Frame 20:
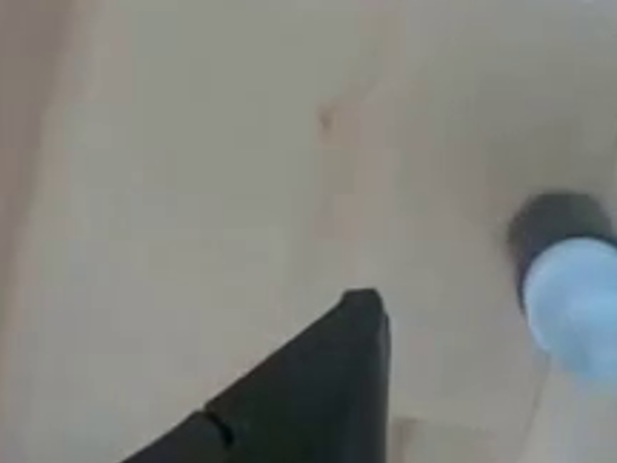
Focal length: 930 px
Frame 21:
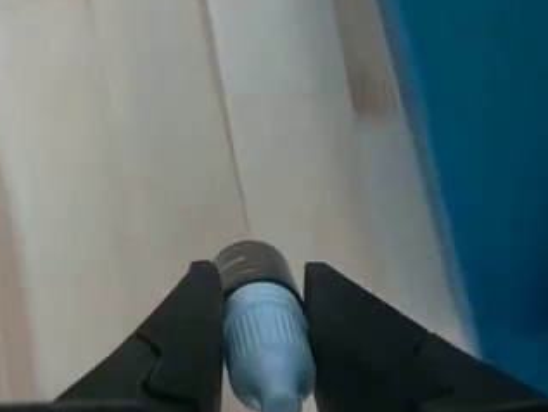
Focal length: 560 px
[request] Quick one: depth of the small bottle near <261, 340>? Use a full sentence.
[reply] Looking through the camera, the small bottle near <261, 340> is about 8.8 cm away.
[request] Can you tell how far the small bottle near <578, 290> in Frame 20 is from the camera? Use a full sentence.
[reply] The small bottle near <578, 290> in Frame 20 is at a depth of 12.6 cm.
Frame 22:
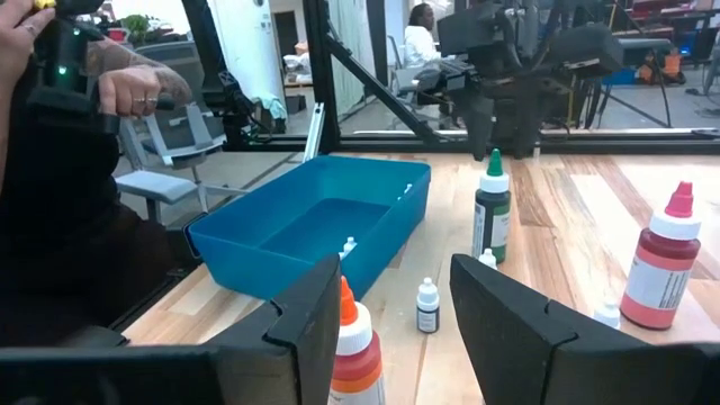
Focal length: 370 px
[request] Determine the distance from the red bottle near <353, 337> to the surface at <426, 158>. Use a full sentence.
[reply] The Euclidean distance from the red bottle near <353, 337> to the surface at <426, 158> measures 55.8 cm.
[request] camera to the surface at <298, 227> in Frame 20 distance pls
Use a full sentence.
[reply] The surface at <298, 227> in Frame 20 has a depth from the camera of 16.3 cm.
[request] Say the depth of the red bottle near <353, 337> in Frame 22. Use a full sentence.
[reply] From where the picture was taken, the red bottle near <353, 337> in Frame 22 is about 19.0 cm away.
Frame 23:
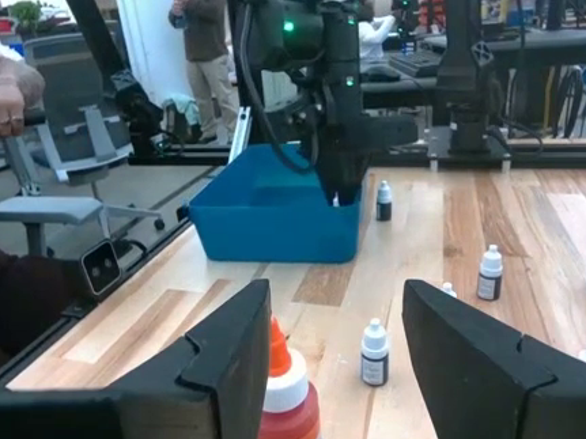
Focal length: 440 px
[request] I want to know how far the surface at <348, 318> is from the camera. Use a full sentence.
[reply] The surface at <348, 318> is at a depth of 38.1 cm.
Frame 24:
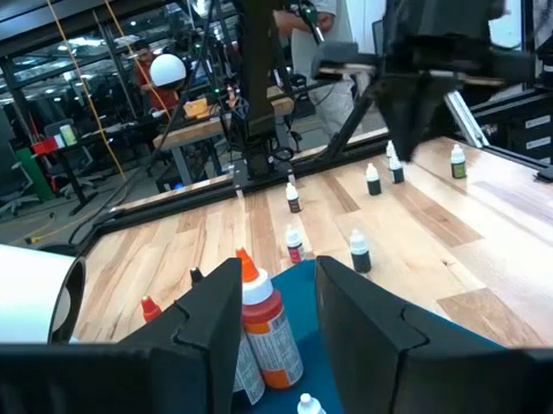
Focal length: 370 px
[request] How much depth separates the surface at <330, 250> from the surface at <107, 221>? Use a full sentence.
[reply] The additional distance from the camera to the surface at <107, 221>, beyond the surface at <330, 250>, is 29.4 cm.
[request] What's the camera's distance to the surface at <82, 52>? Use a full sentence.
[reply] Looking through the camera, the surface at <82, 52> is about 377.4 cm away.
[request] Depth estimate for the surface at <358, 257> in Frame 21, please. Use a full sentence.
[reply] Seen from the camera, the surface at <358, 257> in Frame 21 lies at a depth of 20.3 cm.
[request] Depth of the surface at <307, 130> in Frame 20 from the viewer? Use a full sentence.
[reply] Looking through the camera, the surface at <307, 130> in Frame 20 is about 15.8 cm away.
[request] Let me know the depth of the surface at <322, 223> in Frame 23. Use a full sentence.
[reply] Measured from the camera, the surface at <322, 223> in Frame 23 is 44.2 cm away.
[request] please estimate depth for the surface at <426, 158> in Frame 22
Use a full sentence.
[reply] The picture puts the surface at <426, 158> in Frame 22 at a depth of 70.8 cm.
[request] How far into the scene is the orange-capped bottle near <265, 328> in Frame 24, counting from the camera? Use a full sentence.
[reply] The depth of the orange-capped bottle near <265, 328> in Frame 24 is 27.6 cm.
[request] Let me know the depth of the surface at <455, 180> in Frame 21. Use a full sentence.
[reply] In camera coordinates, the surface at <455, 180> in Frame 21 has a depth of 19.8 cm.
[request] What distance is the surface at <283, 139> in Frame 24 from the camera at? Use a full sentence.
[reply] The surface at <283, 139> in Frame 24 appears at a camera distance of 77.9 cm.
